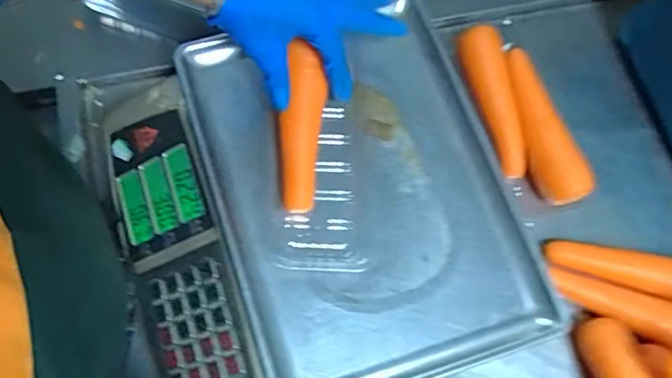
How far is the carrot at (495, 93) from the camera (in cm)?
60.2
